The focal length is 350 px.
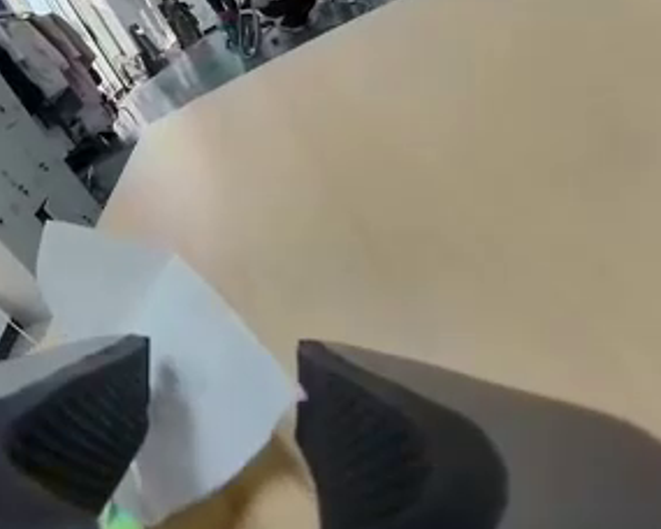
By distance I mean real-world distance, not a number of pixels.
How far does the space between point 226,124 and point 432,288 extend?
0.454m

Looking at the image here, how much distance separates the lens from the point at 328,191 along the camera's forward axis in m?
0.336

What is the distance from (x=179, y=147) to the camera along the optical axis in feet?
1.768

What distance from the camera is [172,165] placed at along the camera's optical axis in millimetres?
495

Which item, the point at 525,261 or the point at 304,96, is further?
the point at 304,96

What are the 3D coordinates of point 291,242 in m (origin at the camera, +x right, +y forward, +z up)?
(-0.033, 0.307, 0.018)

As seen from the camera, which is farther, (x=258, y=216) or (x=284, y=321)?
(x=258, y=216)

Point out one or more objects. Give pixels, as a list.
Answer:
- tissue (170, 353)

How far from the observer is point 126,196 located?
1.571 ft

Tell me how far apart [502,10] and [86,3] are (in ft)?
19.834

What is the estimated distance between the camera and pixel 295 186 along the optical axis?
35.6cm

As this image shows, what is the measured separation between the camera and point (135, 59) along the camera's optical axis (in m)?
4.310

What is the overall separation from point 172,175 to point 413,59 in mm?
394

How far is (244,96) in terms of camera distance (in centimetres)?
59.7

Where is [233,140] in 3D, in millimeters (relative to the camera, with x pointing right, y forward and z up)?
(-140, 484, 182)

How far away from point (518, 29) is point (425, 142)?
0.872 feet

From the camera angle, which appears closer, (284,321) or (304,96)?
(284,321)

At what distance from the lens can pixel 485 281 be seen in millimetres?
224
